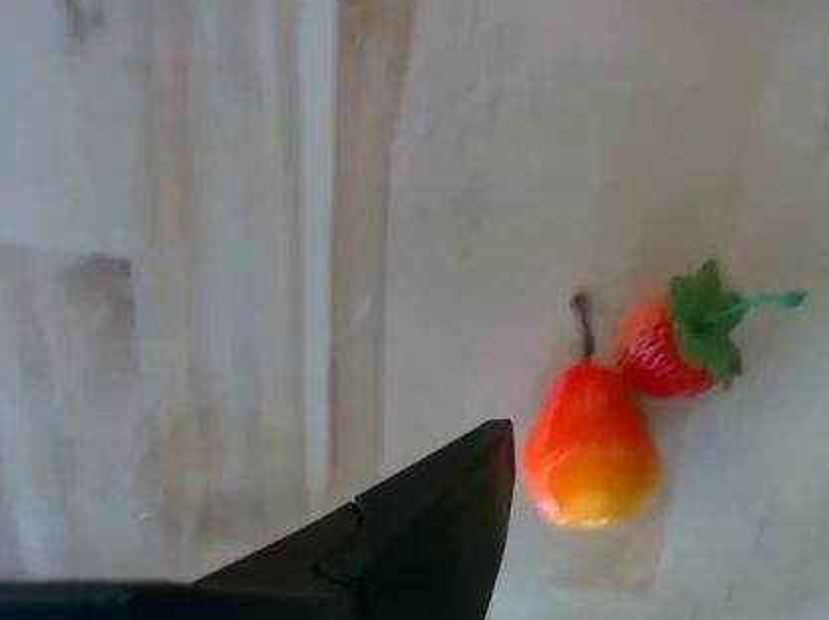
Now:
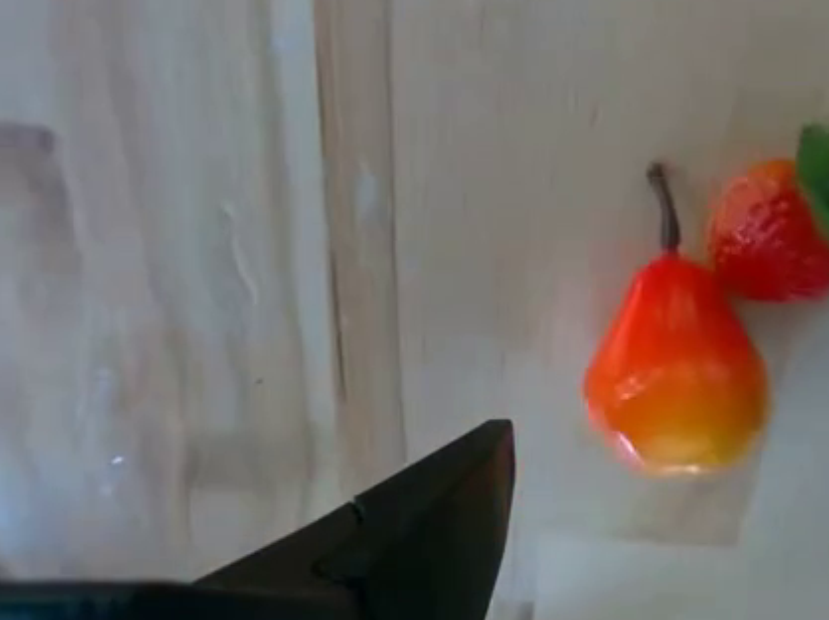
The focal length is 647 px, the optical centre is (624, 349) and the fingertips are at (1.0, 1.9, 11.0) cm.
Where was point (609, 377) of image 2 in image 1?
[539, 452]
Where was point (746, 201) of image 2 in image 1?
[637, 326]
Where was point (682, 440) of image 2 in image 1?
[596, 501]
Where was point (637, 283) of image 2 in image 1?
[561, 381]
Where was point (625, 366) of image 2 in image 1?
[551, 443]
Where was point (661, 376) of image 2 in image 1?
[578, 450]
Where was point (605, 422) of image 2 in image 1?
[536, 488]
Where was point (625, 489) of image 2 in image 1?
[556, 545]
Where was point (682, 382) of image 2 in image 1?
[595, 456]
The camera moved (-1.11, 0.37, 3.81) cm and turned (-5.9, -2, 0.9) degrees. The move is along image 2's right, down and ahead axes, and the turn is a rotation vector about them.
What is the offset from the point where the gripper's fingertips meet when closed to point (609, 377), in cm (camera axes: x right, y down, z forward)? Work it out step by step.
Match in image 1: (539, 452)
Lens distortion: small
With the camera's turn undone = (539, 452) rotated by (5.9, 2, -0.9) degrees = (564, 385)
Shift in x = 564 − 609 = -45 px
Pixels from centre = 564 − 624 = -60 px
Depth = (focal length × move right − pixels from centre × move ahead) / shift = (647 × (-1.11) − (-60) × 3.81) / (-45) = (-718.17 − (-228.6)) / (-45) = -489.57 / (-45) = 10.9 cm
Right of the camera = (x − centre x) × depth / focal length = (609 − 624) × 10.9 / 647 = -0.3 cm
Down from the camera = (y − centre y) × depth / focal length = (377 − 349) × 10.9 / 647 = 0.5 cm
Offset = (right, down, depth) − fingertips = (-0.3, 0.5, 10.9) − (1.0, 1.9, 11.0) = (-1.3, -1.4, -0.1) cm
Between the fingers? maybe
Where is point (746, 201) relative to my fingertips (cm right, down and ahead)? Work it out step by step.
Match in image 1: (637, 326)
Lens distortion: small
With the camera's turn undone = (637, 326) rotated by (5.9, 2, -0.9) degrees = (659, 258)
Shift in x = 659 − 746 = -87 px
Pixels from centre = 659 − 624 = 35 px
Depth = (focal length × move right − pixels from centre × move ahead) / shift = (647 × (-1.11) − 35 × 3.81) / (-87) = (-718.17 − 133.35) / (-87) = -851.52 / (-87) = 9.8 cm
Right of the camera = (x − centre x) × depth / focal length = (746 − 624) × 9.8 / 647 = 1.8 cm
Down from the camera = (y − centre y) × depth / focal length = (201 − 349) × 9.8 / 647 = -2.2 cm
Offset = (right, down, depth) − fingertips = (1.8, -2.2, 9.8) − (1.0, 1.9, 11.0) = (0.8, -4.1, -1.2) cm
Between the fingers? no
